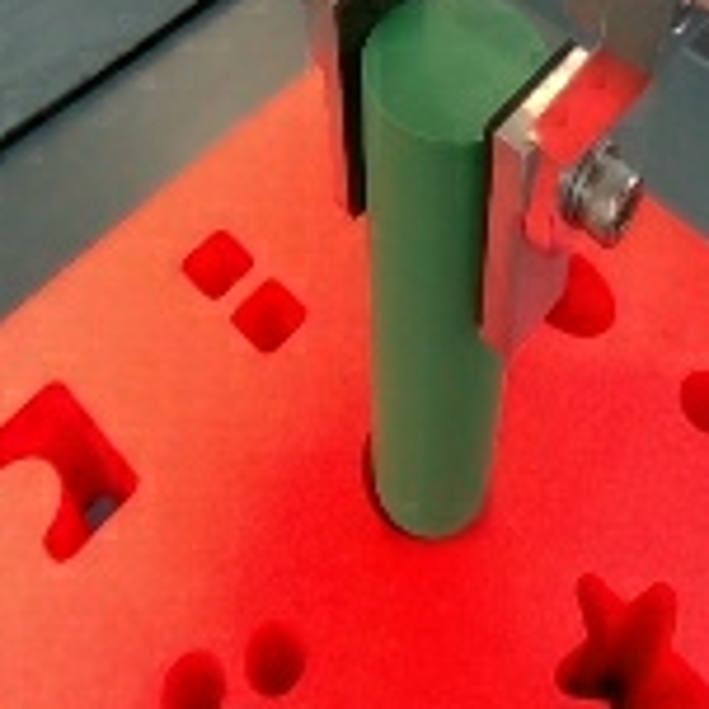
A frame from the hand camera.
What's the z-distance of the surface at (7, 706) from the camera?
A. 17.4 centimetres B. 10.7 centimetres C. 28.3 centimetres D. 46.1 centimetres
A

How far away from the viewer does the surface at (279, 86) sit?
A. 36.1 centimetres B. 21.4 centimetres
A

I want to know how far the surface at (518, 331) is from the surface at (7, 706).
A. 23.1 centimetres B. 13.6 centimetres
B

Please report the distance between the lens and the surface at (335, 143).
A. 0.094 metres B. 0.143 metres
B

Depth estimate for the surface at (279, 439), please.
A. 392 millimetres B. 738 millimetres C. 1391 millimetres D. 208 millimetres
D

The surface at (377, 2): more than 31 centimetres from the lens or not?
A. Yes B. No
B

